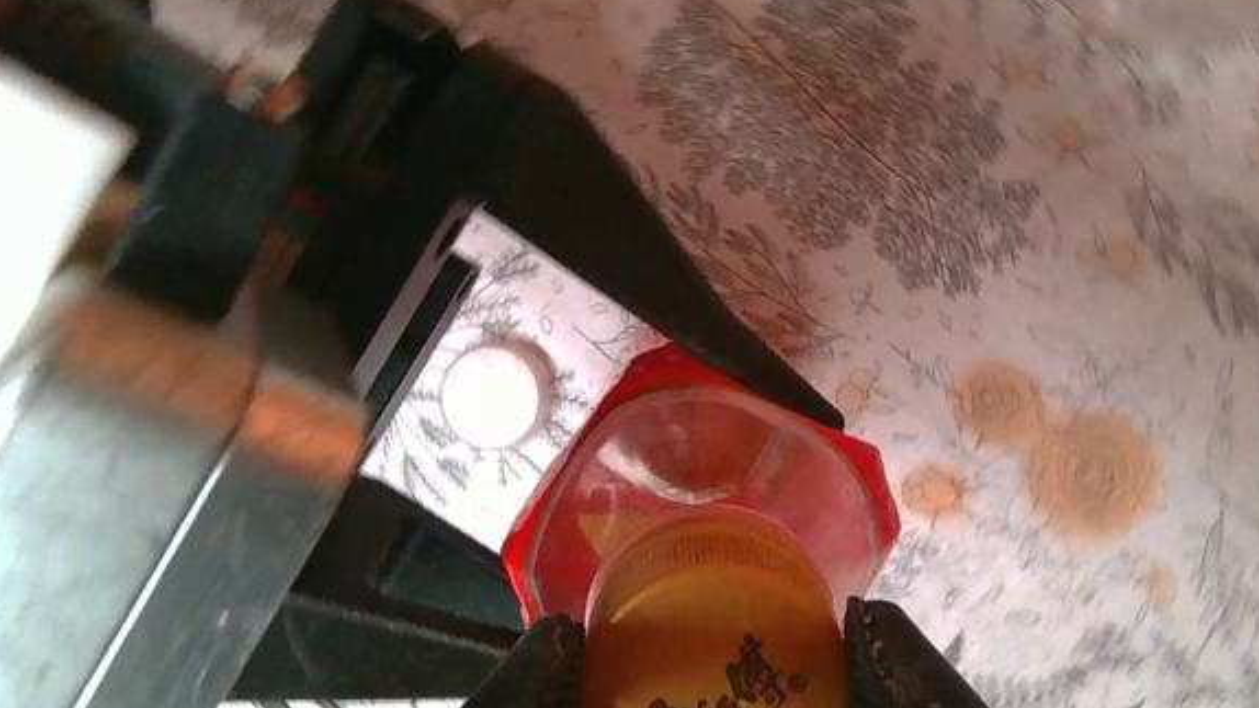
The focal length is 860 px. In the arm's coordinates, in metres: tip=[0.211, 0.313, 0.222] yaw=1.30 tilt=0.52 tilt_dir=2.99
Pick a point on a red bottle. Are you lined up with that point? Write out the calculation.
Red bottle: at (713, 435)
Spot straight below the gripper: (748, 480)
Offset right in the image ~ -0.002 m
Offset up in the image ~ 0.023 m
Image right, in the arm's axes = (cos(yaw), sin(yaw)) = (cos(1.30), sin(1.30)) = (0.267, 0.964)
Image up, in the arm's axes = (-sin(yaw), cos(yaw)) = (-0.964, 0.267)
Move = offset right * image right + offset up * image up = -0.002 * (0.267, 0.964) + 0.023 * (-0.964, 0.267) = (-0.023, 0.004) m
Goal = tip + move = (0.211, 0.313) + (-0.023, 0.004) = (0.188, 0.317) m
Length of the move = sqrt((-0.023)**2 + 0.004**2) = 0.023 m
Lined up (within 0.02 m)? 0.023 >= 0.02, so no
